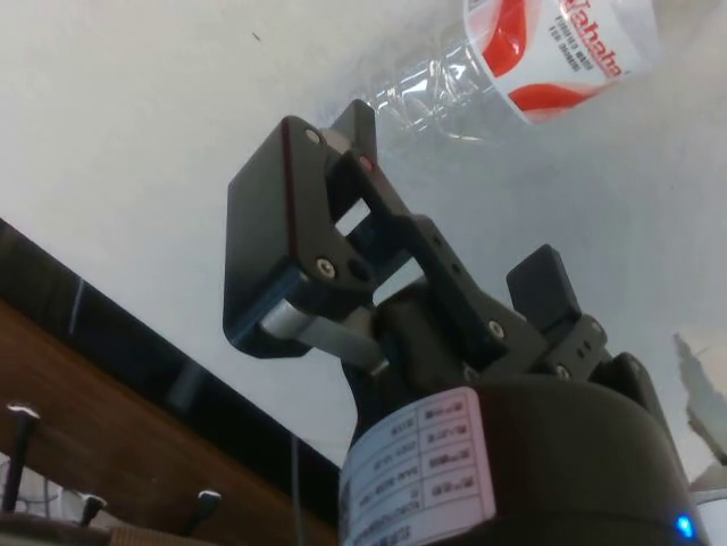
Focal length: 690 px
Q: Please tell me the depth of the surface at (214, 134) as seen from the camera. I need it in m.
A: 0.398
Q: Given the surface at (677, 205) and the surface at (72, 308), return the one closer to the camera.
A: surface at (677, 205)
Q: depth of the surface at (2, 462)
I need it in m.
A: 1.138
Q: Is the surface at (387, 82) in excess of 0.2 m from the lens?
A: Yes.
